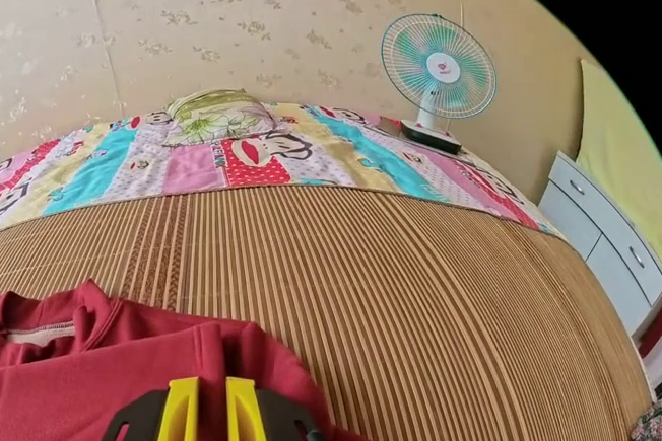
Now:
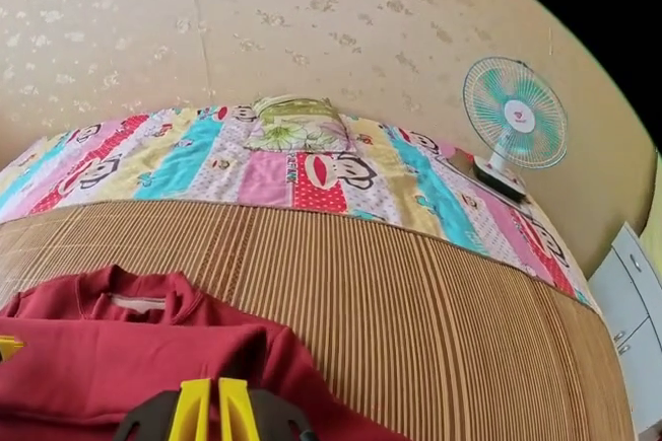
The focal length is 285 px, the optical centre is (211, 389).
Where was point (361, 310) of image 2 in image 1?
[348, 279]
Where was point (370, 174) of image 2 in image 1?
[305, 146]
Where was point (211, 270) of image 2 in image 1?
[142, 269]
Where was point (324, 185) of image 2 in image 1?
[258, 163]
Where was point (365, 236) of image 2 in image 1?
[322, 201]
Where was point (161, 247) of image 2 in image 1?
[76, 259]
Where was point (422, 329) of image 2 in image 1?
[425, 288]
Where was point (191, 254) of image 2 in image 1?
[113, 259]
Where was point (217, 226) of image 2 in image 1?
[143, 222]
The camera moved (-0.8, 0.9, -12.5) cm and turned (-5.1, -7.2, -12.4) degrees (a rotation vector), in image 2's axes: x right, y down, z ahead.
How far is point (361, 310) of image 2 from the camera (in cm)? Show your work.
In image 1: (348, 279)
Lens distortion: too large to triangulate
Estimated depth ≈ 37.6 cm
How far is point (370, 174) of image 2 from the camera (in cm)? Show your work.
In image 1: (305, 146)
Lens distortion: too large to triangulate
Estimated depth ≈ 54.0 cm
